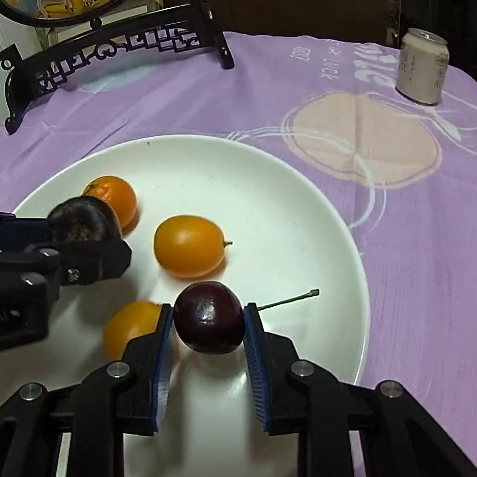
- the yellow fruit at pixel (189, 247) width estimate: 4.0 centimetres
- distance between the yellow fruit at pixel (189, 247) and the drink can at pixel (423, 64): 34.2 centimetres
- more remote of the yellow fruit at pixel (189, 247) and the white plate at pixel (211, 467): The yellow fruit
